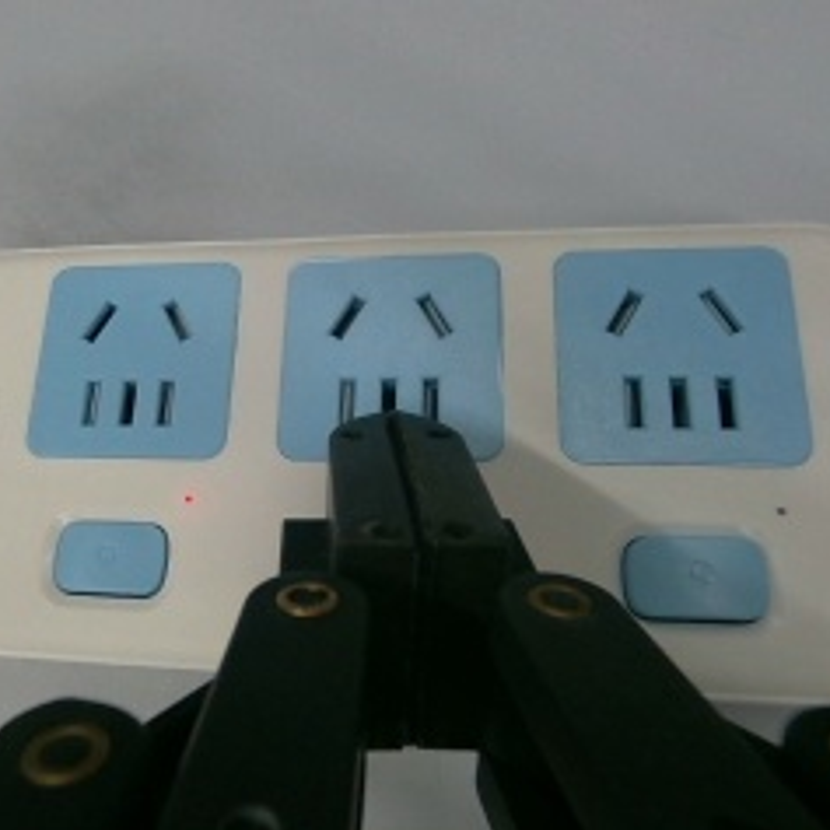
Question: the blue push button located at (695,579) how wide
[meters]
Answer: About 0.011 meters across.

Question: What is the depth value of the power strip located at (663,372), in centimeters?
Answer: Roughly 11.0 centimeters.

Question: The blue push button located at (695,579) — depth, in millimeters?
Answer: Maybe 101 millimeters.

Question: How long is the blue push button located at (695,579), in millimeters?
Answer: I'd say 18 millimeters.

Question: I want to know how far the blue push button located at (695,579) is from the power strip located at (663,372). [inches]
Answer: About 1.2 inches, straight-line.

